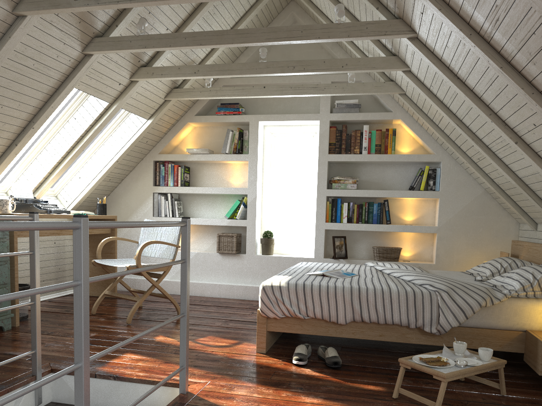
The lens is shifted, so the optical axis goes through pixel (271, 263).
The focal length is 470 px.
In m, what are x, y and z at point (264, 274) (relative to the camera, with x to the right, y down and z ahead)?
(-0.07, 0.11, 4.71)

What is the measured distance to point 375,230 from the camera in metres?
4.42

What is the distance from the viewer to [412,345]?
3.16 m

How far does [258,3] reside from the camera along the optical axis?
400 cm

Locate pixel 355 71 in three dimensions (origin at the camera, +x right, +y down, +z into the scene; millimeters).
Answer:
(595, -1350, 3262)

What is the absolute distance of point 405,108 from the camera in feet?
13.8

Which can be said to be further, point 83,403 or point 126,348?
point 126,348

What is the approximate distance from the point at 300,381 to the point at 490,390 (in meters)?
0.95

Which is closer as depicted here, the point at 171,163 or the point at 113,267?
the point at 113,267

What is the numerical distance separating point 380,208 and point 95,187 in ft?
9.13

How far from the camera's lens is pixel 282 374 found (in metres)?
2.50

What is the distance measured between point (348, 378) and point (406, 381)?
11.7 inches

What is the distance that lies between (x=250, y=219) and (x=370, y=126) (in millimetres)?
1492

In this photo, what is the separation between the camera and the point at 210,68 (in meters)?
3.48

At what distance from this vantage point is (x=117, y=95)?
12.1 feet

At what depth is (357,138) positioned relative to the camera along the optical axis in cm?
442

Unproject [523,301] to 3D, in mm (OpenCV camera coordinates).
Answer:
(1365, 207, 2519)

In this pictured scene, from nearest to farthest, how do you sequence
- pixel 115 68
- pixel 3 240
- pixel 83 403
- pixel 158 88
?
1. pixel 83 403
2. pixel 3 240
3. pixel 115 68
4. pixel 158 88

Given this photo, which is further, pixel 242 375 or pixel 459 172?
pixel 459 172

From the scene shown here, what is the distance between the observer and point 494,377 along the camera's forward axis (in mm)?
2549

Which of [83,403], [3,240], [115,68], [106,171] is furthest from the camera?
[106,171]

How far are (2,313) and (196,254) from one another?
204 cm

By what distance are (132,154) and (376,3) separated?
284 centimetres
